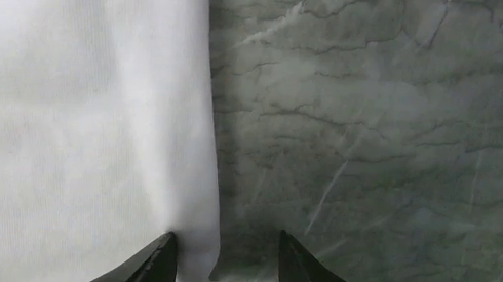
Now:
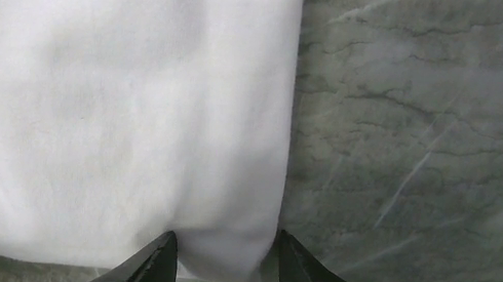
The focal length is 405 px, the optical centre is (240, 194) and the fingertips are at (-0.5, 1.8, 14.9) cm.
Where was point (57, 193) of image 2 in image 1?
out of view
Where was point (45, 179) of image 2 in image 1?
out of view
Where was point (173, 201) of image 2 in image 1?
[113, 224]
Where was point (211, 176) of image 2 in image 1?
[147, 198]
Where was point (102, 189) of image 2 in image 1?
[39, 217]
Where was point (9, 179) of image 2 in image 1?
out of view
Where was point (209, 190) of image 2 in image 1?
[147, 210]
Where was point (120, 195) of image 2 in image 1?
[59, 222]
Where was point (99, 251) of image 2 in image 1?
[45, 278]
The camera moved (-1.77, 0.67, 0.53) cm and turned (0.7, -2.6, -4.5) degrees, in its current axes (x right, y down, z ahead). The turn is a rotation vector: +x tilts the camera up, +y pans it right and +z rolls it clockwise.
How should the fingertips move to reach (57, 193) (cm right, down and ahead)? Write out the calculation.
In image 1: out of view, so can't triangulate
Estimated depth ≈ 13.6 cm
Right of the camera = (x - centre x) × depth / focal length = (57 - 240) × 13.6 / 405 = -6.1 cm
Down from the camera = (y - centre y) × depth / focal length = (193 - 194) × 13.6 / 405 = 0.0 cm
Offset = (right, down, depth) - fingertips = (-6.1, 0.0, 13.6) - (-0.5, 1.8, 14.9) = (-5.6, -1.8, -1.3) cm
Would closing now pinch that exact spot? no
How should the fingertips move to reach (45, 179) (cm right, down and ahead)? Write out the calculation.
In image 1: out of view, so can't triangulate
Estimated depth ≈ 13.3 cm
Right of the camera = (x - centre x) × depth / focal length = (45 - 240) × 13.3 / 405 = -6.4 cm
Down from the camera = (y - centre y) × depth / focal length = (179 - 194) × 13.3 / 405 = -0.5 cm
Offset = (right, down, depth) - fingertips = (-6.4, -0.5, 13.3) - (-0.5, 1.8, 14.9) = (-5.9, -2.3, -1.6) cm
Would closing now pinch that exact spot? no
